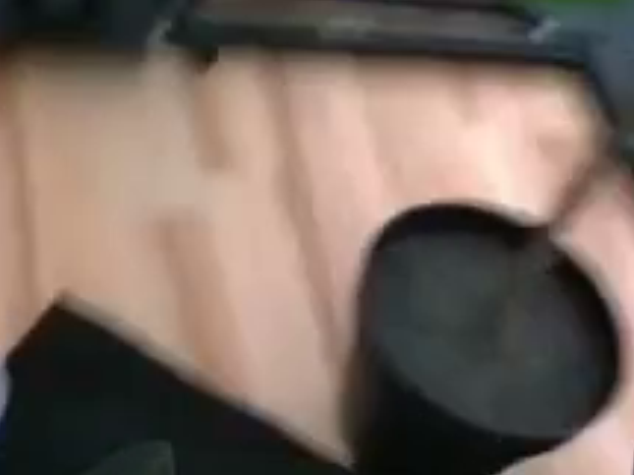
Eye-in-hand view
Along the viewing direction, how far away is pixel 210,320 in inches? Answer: approximately 18.7 inches
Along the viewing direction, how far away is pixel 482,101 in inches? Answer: approximately 25.7 inches
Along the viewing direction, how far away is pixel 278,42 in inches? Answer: approximately 24.6 inches
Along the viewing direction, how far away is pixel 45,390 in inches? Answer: approximately 15.9 inches
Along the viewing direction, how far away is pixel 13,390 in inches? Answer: approximately 15.8 inches
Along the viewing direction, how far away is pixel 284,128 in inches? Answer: approximately 22.9 inches
